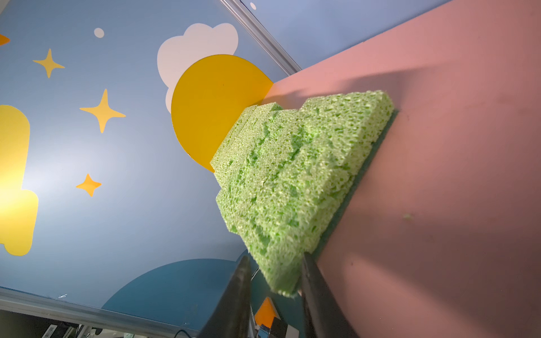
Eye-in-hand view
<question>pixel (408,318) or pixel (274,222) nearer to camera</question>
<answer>Going with pixel (408,318).</answer>
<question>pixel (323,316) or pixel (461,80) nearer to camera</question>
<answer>Going with pixel (323,316).</answer>
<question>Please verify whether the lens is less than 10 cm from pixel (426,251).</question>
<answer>yes</answer>
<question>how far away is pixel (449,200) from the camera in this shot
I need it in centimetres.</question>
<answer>It's about 7.3 cm away.</answer>
